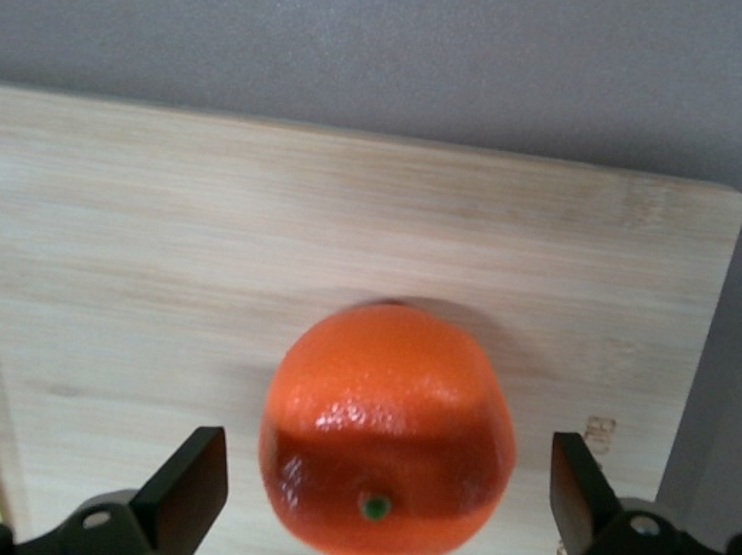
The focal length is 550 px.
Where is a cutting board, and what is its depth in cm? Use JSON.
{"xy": [155, 248], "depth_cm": 18.5}
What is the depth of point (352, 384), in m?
0.145
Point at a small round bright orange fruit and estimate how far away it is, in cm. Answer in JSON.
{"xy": [386, 440], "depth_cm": 14.2}
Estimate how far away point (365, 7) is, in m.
0.172
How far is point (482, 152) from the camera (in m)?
0.172
